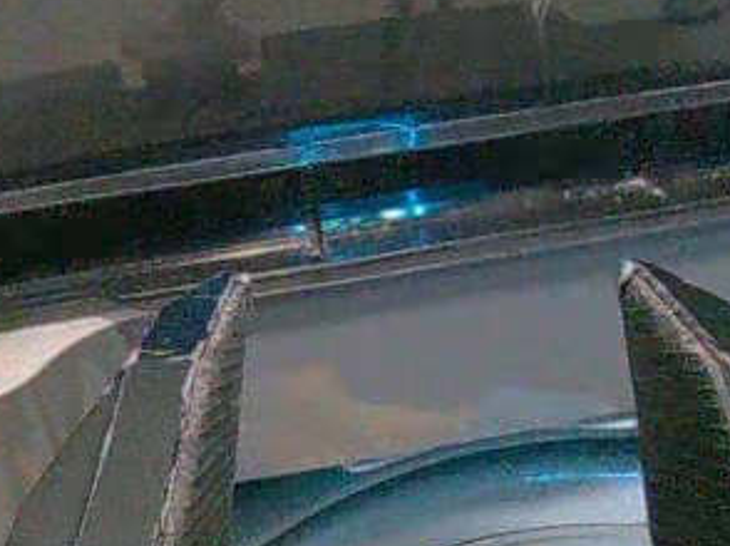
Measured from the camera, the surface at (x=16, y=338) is 25.2 cm away.
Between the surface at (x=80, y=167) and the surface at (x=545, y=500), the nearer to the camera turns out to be the surface at (x=80, y=167).
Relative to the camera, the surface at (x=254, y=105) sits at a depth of 27.1 cm.
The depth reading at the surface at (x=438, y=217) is 27.2 cm.
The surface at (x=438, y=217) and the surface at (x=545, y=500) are 14.6 cm apart.
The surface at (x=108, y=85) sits 25.8 cm from the camera.
